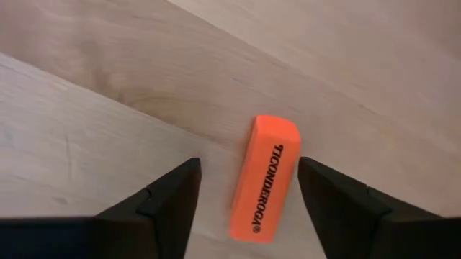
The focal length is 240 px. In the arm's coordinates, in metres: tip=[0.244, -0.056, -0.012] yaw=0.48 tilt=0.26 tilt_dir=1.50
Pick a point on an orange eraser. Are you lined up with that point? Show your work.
Orange eraser: at (266, 178)
Where the gripper would land: (251, 167)
Offset right in the picture: about 0.005 m
Offset up in the picture: about -0.003 m
Picture right, in the arm's axes = (cos(yaw), sin(yaw)) = (cos(0.48), sin(0.48)) = (0.887, 0.462)
Picture up, in the arm's axes = (-sin(yaw), cos(yaw)) = (-0.462, 0.887)
Move = offset right * picture right + offset up * picture up = 0.005 * (0.887, 0.462) + (-0.003) * (-0.462, 0.887) = (0.006, 0.000) m
Goal = tip + move = (0.244, -0.056) + (0.006, 0.000) = (0.250, -0.056) m
Distance to move = sqrt(0.006^2 + 0.000^2) = 0.006 m
Lined up (within 0.02 m)? 0.006 < 0.02, so yes
